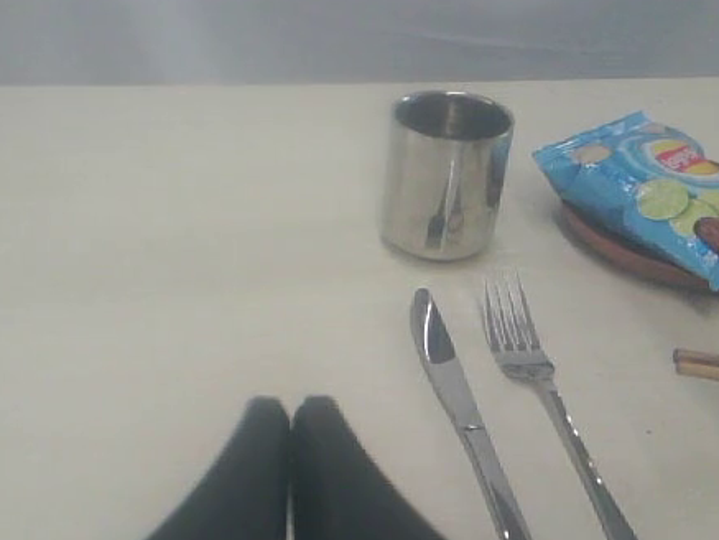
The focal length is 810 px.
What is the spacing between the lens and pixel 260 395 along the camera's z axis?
0.369 meters

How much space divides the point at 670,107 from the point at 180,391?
499mm

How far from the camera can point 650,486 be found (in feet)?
1.141

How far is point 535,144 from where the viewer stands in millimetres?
616

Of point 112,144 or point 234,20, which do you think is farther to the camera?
point 234,20

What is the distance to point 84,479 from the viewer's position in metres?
0.323

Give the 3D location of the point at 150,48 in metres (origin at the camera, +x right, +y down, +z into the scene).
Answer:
(-0.254, -0.269, 0.966)

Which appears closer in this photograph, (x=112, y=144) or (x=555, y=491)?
(x=555, y=491)

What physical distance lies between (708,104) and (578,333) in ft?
1.192

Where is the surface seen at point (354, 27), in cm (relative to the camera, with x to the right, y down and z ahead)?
(-0.7, -30.6, 101.9)

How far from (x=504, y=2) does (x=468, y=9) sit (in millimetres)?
47

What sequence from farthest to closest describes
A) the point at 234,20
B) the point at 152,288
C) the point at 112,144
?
the point at 234,20 → the point at 112,144 → the point at 152,288

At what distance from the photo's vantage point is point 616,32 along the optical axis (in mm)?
1093

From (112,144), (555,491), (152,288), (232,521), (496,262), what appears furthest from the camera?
(112,144)

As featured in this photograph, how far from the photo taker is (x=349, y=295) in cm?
44.0

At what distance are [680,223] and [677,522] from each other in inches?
7.01

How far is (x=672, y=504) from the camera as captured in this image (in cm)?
34.1

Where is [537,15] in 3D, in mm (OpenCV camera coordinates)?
(227, -327, 1062)

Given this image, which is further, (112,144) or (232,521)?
(112,144)

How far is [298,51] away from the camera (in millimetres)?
1019

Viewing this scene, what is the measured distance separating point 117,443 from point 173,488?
0.035 metres

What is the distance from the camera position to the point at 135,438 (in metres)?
0.342

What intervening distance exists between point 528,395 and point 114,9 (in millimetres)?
751
